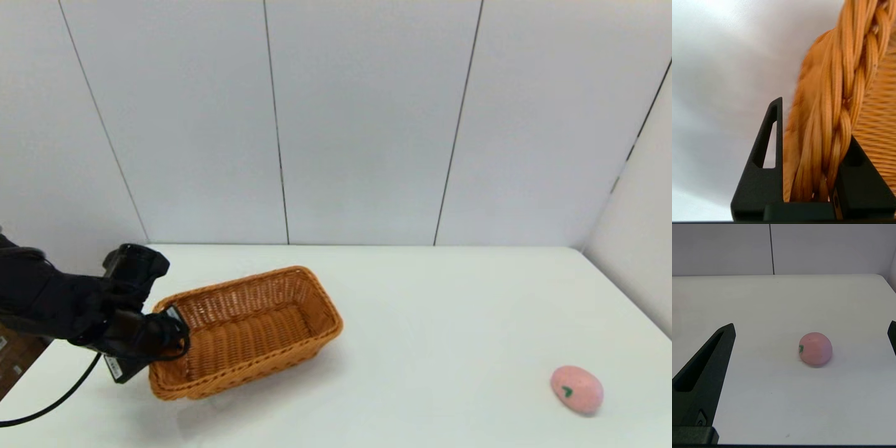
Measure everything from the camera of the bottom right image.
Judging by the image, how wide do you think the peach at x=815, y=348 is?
Something like 6.8cm.
